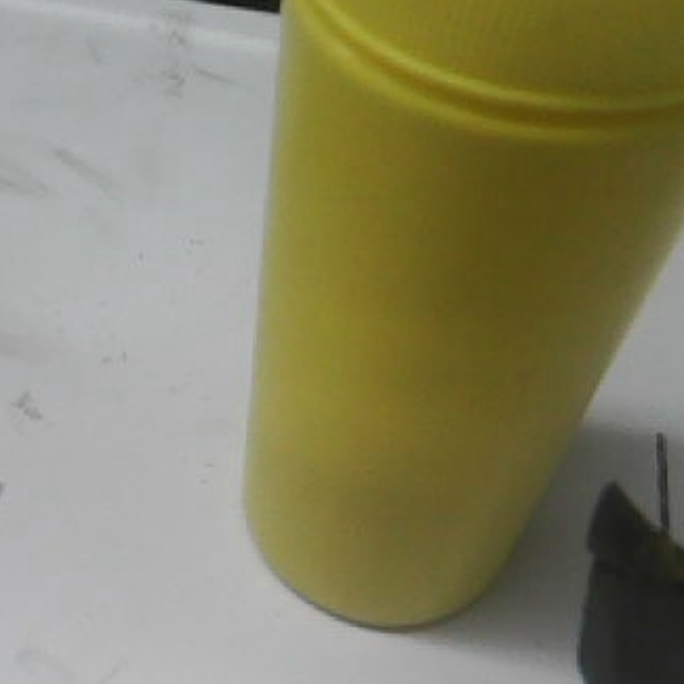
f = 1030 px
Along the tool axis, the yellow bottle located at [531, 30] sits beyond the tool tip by 0.016 meters.
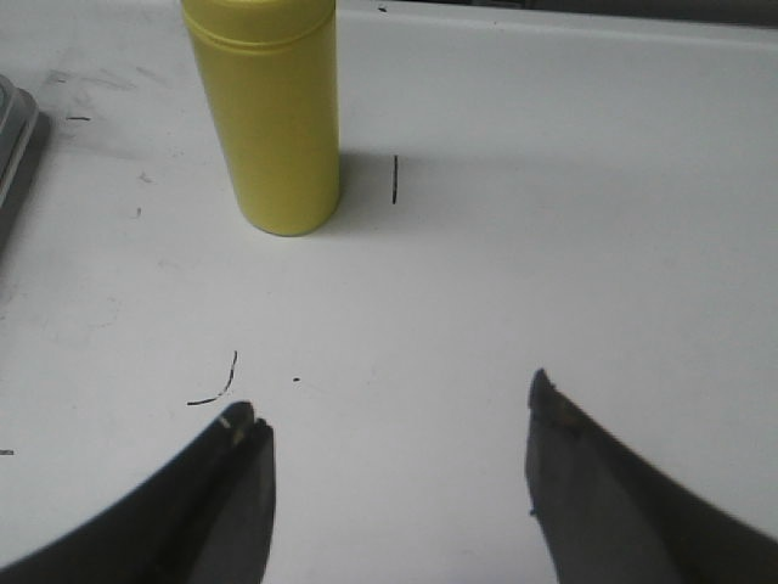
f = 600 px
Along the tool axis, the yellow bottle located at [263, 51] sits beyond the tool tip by 0.151 meters.
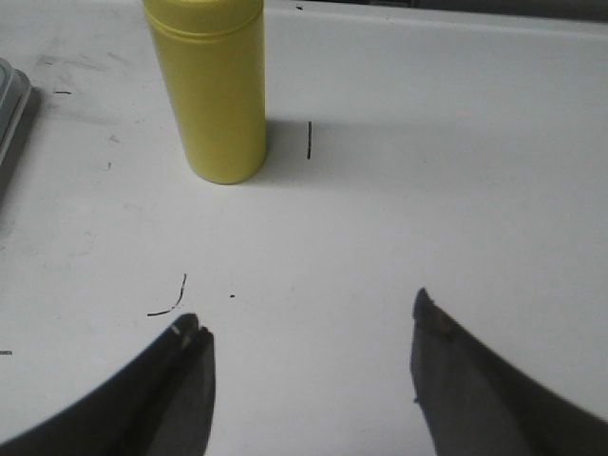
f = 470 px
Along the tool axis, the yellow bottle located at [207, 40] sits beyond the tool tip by 0.152 meters.
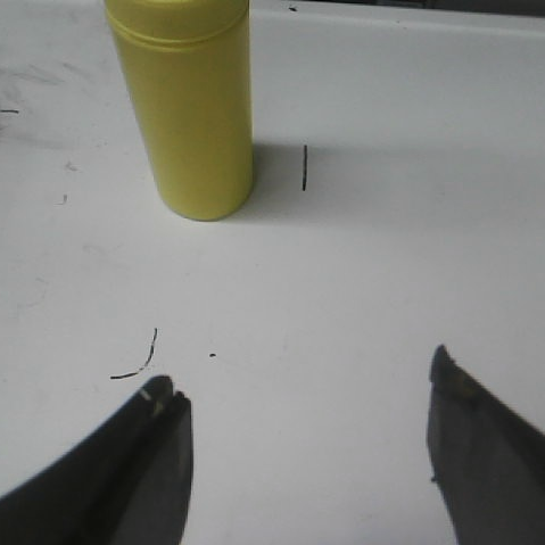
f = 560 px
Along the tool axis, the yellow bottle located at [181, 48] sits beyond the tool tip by 0.152 meters.
